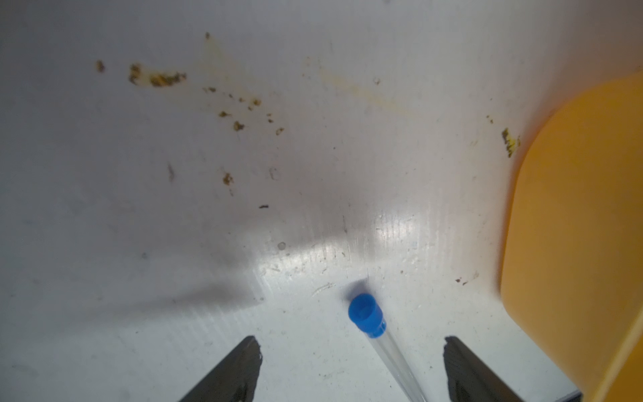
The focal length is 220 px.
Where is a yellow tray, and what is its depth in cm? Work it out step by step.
Location: (572, 267)
Edges: (572, 101), (572, 380)
Size in the image = 380 − 101 = 279 px
True size ≈ 13.2 cm
Distance = focal length × true size ÷ size in the image = 220 × 13.2 ÷ 279 = 10.4 cm
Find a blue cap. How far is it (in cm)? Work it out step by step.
Location: (365, 312)
Edges: (355, 323), (380, 308)
Size in the image = √((380 − 355)² + (323 − 308)²) = 29 px
True size ≈ 1.5 cm
Distance = focal length × true size ÷ size in the image = 220 × 1.5 ÷ 29 = 11.4 cm
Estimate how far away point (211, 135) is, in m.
0.081
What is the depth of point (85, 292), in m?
0.089
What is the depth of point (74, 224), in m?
0.080
